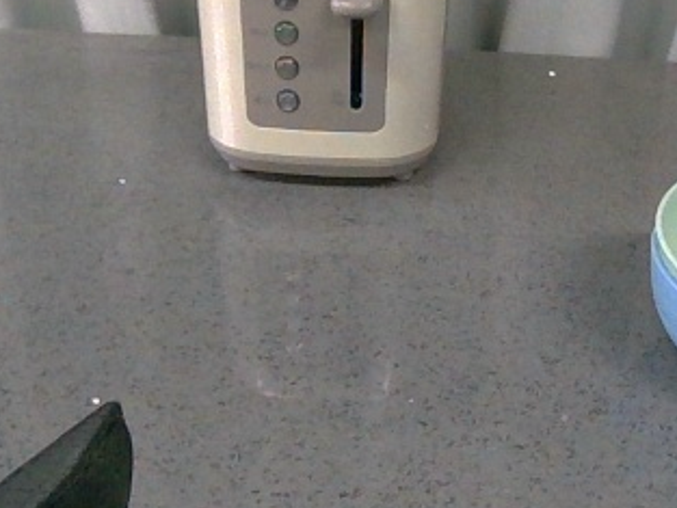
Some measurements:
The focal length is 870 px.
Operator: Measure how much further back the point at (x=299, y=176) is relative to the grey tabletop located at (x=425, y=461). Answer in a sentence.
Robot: The range offset of the point at (x=299, y=176) beyond the grey tabletop located at (x=425, y=461) is 8.6 in.
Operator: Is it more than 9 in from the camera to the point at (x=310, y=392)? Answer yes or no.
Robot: yes
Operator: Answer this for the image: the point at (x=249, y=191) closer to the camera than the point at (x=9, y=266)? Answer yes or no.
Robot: no
